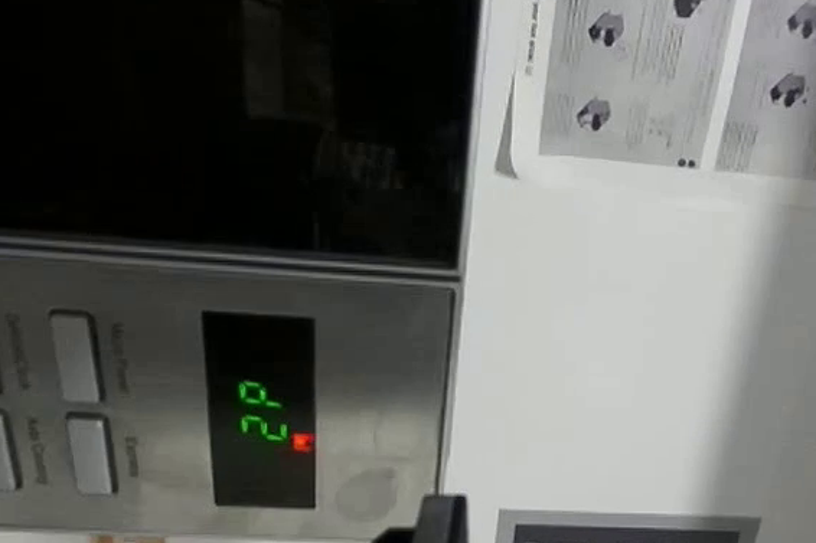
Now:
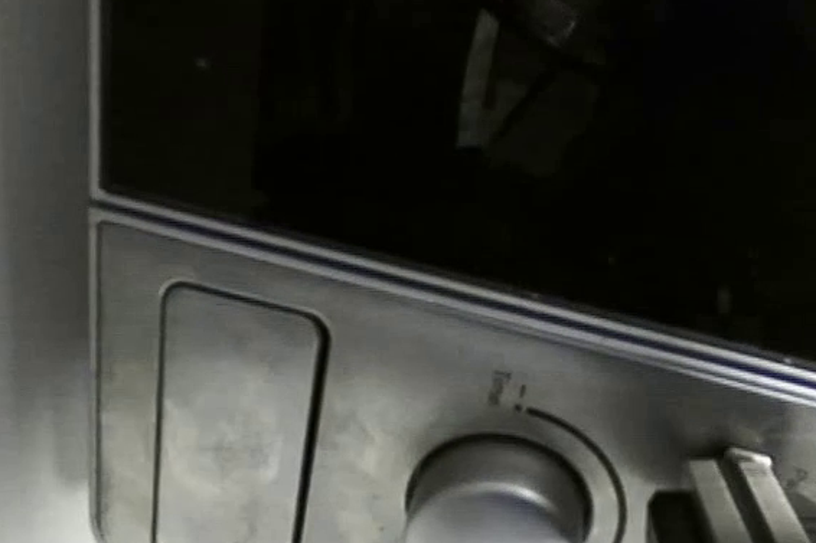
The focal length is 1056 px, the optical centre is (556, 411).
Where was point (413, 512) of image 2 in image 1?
out of view
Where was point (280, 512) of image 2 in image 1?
out of view
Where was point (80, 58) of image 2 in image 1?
out of view
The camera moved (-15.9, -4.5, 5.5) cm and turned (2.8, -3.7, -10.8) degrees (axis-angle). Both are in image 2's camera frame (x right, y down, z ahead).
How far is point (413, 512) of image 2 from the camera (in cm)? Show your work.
In image 1: out of view, so can't triangulate
Depth ~ 17.9 cm
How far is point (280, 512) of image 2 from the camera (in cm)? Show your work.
In image 1: out of view, so can't triangulate
Depth ~ 19.3 cm
